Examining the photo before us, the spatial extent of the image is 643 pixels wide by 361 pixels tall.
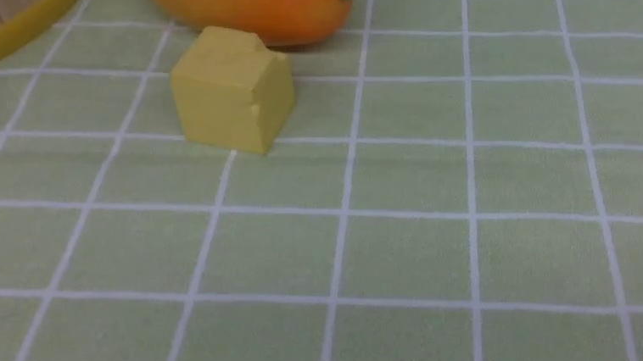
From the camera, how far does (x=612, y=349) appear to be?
0.24 meters

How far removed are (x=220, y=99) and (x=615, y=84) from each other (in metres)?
0.17

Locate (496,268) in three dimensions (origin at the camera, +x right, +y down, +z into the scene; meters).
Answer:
(0.061, 0.031, 0.264)

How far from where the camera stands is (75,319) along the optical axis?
10.53 inches

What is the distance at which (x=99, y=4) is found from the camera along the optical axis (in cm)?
40.1

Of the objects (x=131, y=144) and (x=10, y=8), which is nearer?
(x=131, y=144)

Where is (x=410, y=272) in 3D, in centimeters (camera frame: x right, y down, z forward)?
(3.1, 3.2, 26.7)

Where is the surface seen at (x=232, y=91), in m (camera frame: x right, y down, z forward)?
(-0.034, -0.034, 0.295)

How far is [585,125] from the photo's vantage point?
1.012 feet

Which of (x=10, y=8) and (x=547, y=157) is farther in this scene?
(x=10, y=8)

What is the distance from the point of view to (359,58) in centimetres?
35.2

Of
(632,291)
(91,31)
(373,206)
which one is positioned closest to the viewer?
(632,291)

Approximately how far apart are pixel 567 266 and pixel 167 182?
0.507 ft

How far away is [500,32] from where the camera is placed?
0.36m

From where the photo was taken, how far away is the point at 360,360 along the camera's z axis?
0.805ft

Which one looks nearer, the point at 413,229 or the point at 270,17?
the point at 413,229

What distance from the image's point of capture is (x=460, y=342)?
246 mm

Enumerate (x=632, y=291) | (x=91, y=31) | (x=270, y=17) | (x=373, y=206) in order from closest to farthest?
(x=632, y=291)
(x=373, y=206)
(x=270, y=17)
(x=91, y=31)

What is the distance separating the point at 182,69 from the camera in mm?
302

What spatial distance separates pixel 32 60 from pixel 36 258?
123mm

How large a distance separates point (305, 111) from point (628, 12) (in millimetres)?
167

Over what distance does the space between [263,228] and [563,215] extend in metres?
0.11

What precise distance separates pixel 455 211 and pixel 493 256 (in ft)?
0.08
